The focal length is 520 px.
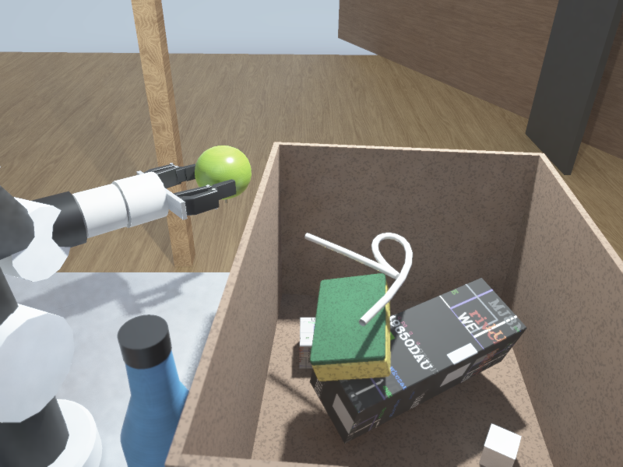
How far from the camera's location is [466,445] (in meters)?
0.510

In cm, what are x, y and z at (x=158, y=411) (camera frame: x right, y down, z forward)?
(-9.8, 11.4, 33.3)

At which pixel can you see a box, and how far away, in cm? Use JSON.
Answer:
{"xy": [425, 357], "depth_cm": 47.5}

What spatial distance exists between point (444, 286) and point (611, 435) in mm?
298

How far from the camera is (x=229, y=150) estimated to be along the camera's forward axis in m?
0.690

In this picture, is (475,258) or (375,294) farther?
(475,258)

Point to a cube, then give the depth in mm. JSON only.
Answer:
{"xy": [500, 447], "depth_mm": 478}

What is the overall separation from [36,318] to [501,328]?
411mm

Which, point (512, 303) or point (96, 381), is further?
point (512, 303)

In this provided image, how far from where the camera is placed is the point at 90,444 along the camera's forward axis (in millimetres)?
472

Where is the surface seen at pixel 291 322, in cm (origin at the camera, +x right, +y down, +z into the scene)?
(-2.5, 11.3, 65.4)

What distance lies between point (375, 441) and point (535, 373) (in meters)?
0.186

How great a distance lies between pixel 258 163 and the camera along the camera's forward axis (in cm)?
279.9

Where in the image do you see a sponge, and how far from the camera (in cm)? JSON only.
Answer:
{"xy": [344, 334], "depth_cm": 44.5}

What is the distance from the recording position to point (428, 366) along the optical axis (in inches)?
18.47

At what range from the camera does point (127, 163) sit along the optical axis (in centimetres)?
277.8

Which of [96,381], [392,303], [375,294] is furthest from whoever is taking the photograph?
[392,303]

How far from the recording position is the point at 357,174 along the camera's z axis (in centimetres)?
59.6

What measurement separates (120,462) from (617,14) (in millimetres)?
2651

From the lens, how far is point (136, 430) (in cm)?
33.8
